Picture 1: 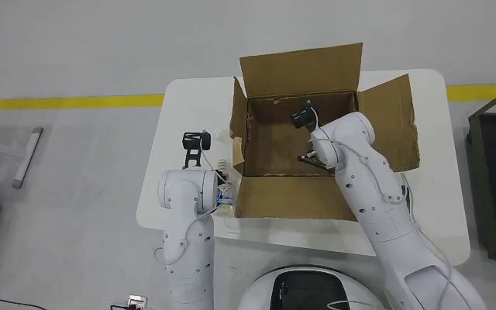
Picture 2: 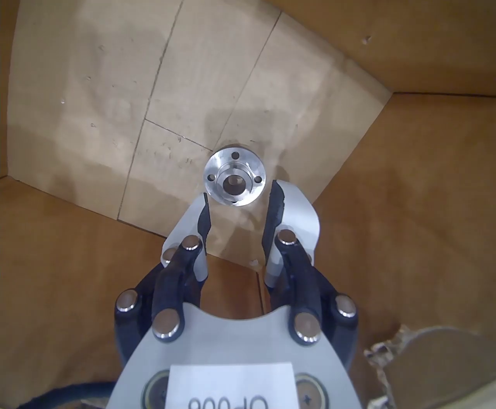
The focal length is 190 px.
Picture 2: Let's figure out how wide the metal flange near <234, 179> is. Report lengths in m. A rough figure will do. Around 0.05 meters
